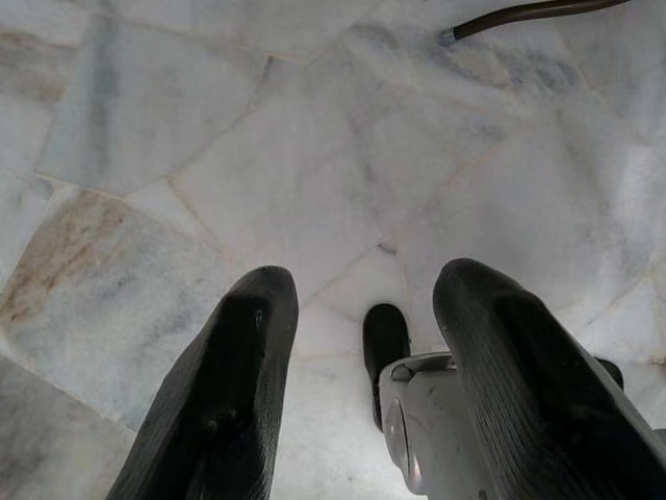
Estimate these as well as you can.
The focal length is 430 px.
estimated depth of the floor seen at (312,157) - 71.4 centimetres.
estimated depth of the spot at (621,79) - 70.9 centimetres.
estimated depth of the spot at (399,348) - 63.6 centimetres.
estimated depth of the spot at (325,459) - 65.8 centimetres.
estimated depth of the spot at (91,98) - 75.4 centimetres.
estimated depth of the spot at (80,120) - 74.9 centimetres.
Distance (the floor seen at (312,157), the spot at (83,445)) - 59.9 centimetres.
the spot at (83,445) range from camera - 68.1 centimetres.
